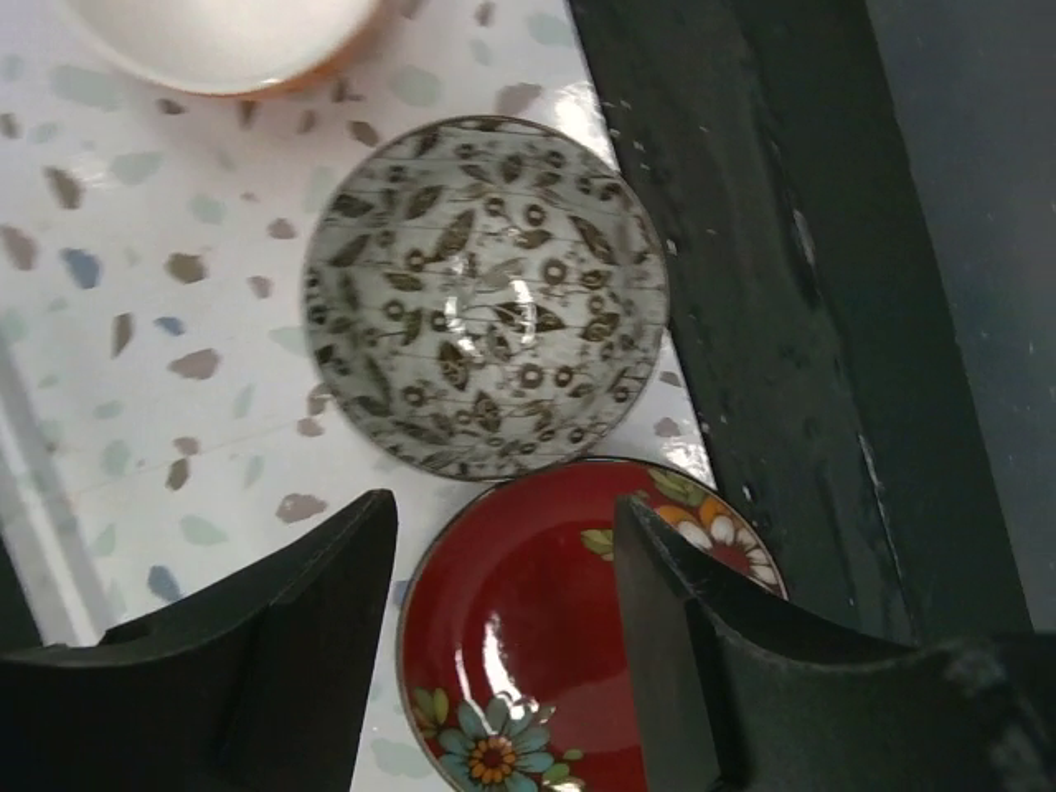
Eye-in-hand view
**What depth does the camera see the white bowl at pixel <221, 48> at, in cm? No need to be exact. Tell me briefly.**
Somewhere near 25 cm.

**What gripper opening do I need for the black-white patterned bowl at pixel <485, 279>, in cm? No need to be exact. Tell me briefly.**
It's about 12 cm across.

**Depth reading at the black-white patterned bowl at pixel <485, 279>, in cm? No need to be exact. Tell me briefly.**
25 cm or so.

